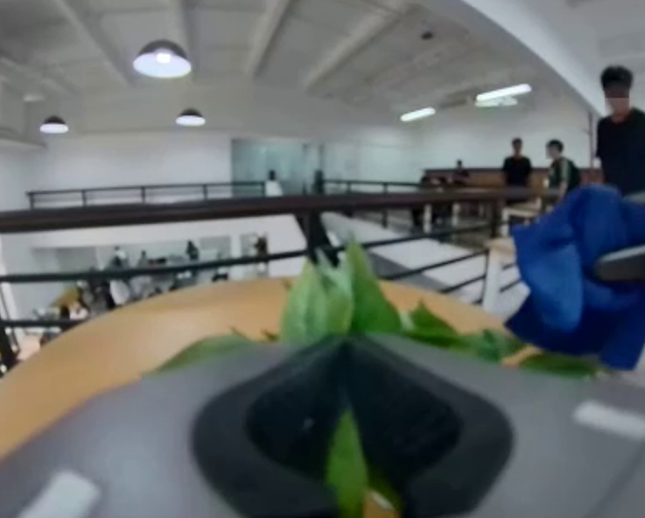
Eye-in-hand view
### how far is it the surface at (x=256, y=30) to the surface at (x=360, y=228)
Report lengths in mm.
4201

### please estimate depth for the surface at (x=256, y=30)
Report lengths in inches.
133.8

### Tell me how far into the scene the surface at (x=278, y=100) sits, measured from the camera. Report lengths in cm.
587.6

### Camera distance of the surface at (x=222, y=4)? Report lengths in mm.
2600

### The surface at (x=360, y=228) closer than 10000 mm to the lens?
Yes

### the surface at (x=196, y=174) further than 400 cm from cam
Yes

